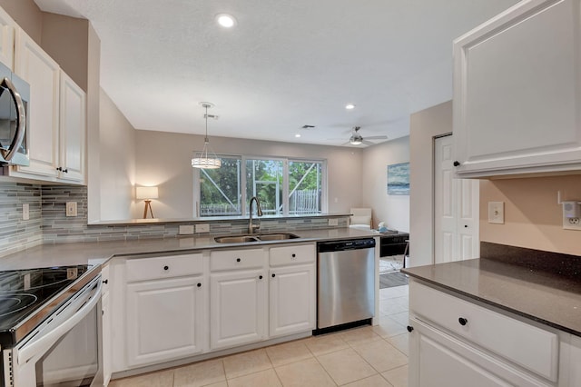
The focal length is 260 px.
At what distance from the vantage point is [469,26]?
2072 millimetres

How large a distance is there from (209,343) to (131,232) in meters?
1.14

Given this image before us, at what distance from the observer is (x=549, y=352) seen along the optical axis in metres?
0.83

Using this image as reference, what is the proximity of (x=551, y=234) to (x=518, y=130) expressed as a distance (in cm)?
56

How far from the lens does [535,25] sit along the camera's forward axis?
1.08 metres

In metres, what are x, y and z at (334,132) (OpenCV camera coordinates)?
(0.95, -1.33, 5.64)

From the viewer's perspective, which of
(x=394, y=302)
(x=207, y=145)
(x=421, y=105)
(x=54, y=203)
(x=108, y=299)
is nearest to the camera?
(x=108, y=299)

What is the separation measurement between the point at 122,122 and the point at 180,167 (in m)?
1.59

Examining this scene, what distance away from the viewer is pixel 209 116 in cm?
446

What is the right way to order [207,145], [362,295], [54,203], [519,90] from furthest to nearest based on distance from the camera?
[207,145]
[362,295]
[54,203]
[519,90]

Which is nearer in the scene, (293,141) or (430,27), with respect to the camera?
(430,27)

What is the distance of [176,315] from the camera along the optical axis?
1.88 m

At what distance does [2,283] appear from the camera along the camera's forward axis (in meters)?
1.13

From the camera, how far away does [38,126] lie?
4.76ft

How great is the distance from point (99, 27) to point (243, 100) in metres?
1.85

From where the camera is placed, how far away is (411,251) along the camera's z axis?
3951mm

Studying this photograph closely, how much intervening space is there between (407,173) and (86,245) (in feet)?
19.4

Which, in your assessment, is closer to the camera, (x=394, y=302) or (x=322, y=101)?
(x=394, y=302)

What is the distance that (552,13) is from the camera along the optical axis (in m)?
1.03

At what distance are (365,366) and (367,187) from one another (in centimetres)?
586

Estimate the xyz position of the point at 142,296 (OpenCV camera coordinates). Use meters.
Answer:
(-1.02, 0.71, 1.80)

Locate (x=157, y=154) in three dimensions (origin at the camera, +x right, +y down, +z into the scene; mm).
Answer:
(-2832, -822, 5543)

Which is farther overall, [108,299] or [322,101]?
[322,101]
